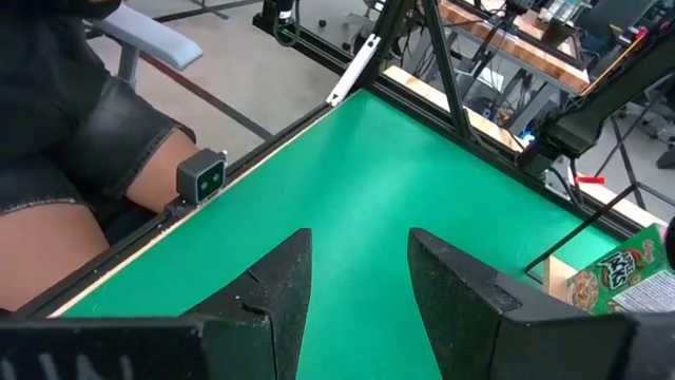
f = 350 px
[INFO] the small grey box near (x=200, y=176) width: 6 centimetres.
[INFO] depth to the small grey box near (x=200, y=176): 36 centimetres.
